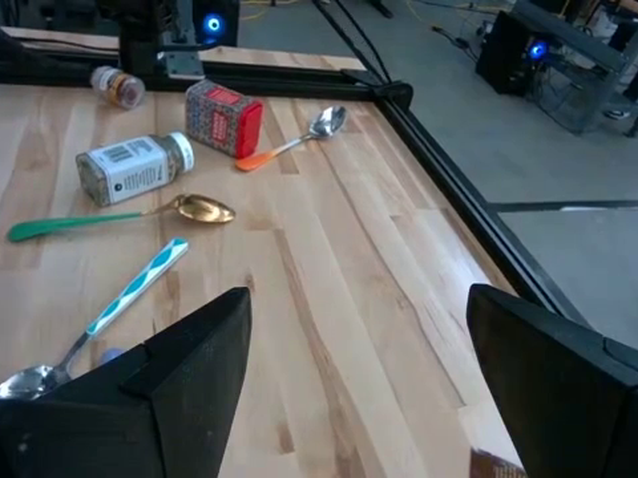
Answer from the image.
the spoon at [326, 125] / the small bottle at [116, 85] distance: 27.4 centimeters.
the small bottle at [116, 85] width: 4.2 centimeters.
